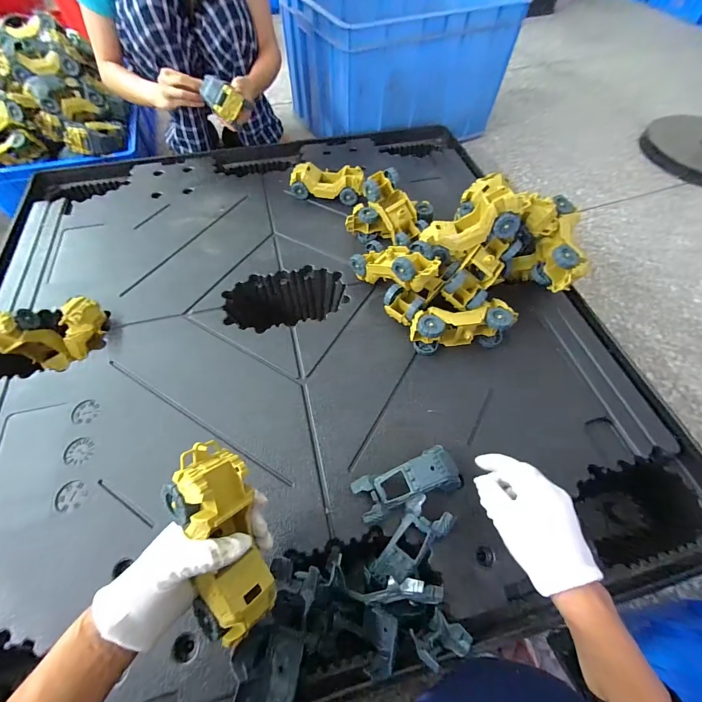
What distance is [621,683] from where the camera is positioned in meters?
0.243

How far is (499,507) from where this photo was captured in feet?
1.099

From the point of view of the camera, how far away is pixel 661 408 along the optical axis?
1.652 feet

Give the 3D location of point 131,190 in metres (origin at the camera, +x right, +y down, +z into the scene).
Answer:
(-0.518, -0.378, 0.775)

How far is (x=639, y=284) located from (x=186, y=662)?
1099mm

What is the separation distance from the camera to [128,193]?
76.9 cm

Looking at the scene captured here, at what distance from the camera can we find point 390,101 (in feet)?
2.987

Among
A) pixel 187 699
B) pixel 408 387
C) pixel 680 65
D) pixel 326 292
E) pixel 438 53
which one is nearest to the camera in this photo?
pixel 187 699

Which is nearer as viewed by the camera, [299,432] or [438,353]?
[299,432]

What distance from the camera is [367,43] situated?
77.7 centimetres

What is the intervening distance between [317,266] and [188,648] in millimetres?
581

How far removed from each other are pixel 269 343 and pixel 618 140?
1371mm

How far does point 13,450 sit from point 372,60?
1069 millimetres

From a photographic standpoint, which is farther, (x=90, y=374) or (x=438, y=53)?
(x=438, y=53)

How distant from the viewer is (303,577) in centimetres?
38.4

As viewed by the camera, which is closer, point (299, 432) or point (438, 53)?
point (299, 432)

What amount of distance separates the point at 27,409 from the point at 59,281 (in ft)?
0.873

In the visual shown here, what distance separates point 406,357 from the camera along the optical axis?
0.542m

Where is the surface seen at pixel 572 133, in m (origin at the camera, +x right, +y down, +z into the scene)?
(0.812, -0.795, 1.204)

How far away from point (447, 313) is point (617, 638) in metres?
0.394

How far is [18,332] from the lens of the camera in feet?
1.809

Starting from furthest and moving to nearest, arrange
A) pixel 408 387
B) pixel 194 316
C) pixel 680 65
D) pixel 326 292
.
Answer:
1. pixel 680 65
2. pixel 326 292
3. pixel 194 316
4. pixel 408 387

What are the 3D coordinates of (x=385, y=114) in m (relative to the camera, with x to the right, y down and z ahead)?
(0.098, -0.671, 0.932)
